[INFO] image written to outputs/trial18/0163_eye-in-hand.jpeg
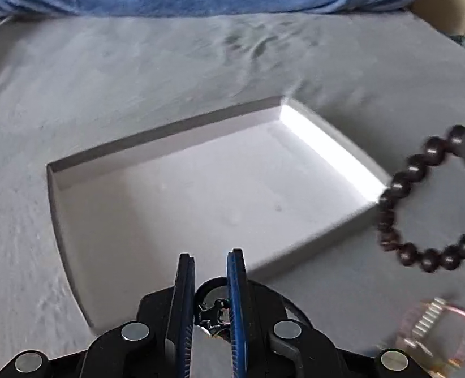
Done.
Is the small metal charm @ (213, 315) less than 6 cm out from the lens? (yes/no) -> No
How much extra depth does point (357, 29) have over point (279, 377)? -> 68.8 cm
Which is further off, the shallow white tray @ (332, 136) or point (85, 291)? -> The shallow white tray @ (332, 136)
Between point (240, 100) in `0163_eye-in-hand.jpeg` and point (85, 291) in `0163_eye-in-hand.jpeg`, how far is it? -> 32.7 cm
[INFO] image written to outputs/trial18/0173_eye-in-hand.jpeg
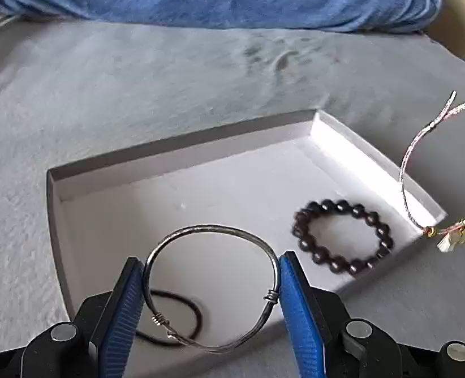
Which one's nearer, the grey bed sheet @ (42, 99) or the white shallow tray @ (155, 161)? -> The white shallow tray
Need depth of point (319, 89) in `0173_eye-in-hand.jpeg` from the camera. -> 50.6 cm
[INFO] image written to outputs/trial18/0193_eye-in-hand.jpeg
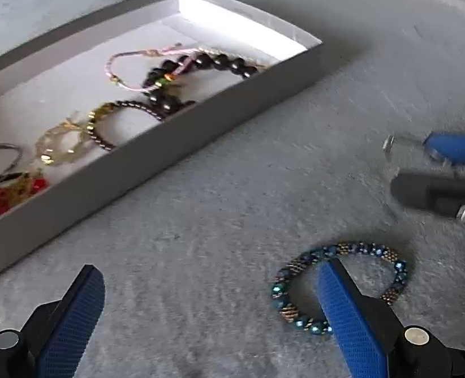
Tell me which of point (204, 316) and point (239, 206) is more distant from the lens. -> Point (239, 206)
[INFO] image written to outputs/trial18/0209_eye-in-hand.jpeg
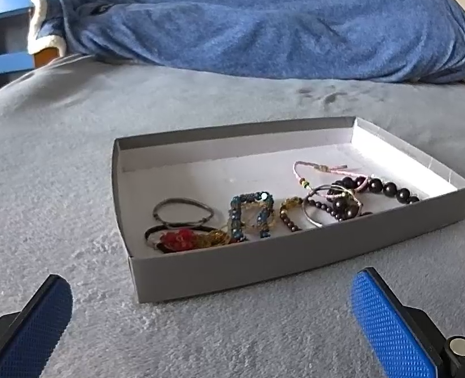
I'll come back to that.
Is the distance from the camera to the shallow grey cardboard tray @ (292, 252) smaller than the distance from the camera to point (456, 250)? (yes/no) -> Yes
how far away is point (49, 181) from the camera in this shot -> 31.5 cm
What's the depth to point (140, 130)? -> 45.0 cm
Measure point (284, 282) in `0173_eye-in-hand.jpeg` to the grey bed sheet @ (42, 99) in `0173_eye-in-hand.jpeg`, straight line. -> 43.6 cm
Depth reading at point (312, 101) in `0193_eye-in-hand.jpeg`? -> 25.0 cm
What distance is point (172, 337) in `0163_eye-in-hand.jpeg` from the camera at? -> 7.9 cm
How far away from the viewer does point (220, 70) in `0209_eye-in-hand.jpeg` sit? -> 88.5 cm
